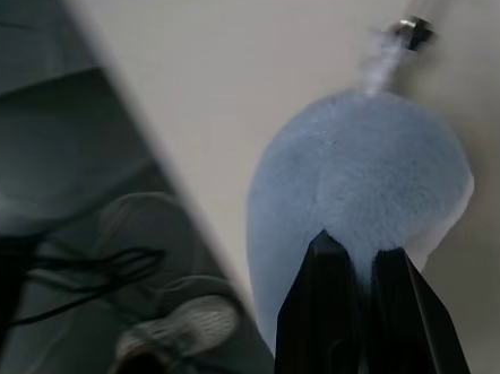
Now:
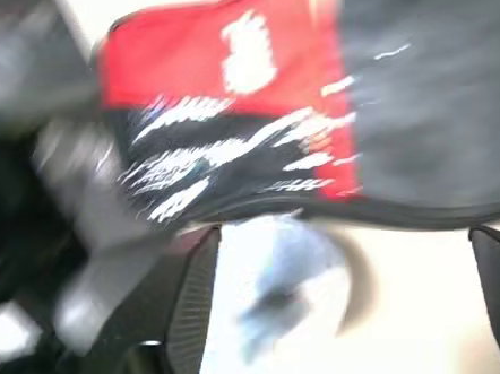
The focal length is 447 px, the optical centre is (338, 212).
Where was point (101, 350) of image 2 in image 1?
on the gripper
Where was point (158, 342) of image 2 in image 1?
on the gripper
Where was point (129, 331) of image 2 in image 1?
on the gripper
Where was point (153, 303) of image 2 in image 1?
on the gripper
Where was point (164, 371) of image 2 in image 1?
on the gripper
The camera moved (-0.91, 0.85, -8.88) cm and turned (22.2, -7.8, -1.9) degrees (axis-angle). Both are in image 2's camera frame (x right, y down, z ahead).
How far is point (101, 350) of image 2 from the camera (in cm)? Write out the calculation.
In image 1: it moves with the camera, so can't triangulate
Estimated depth ≈ 7.8 cm
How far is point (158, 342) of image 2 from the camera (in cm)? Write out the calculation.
In image 1: it moves with the camera, so can't triangulate
Estimated depth ≈ 7.9 cm
